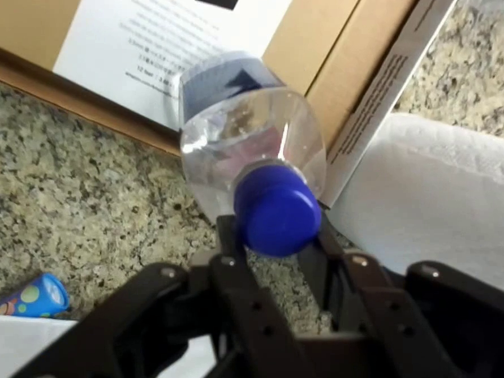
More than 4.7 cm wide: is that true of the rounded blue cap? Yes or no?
No.

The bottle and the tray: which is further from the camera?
The tray.

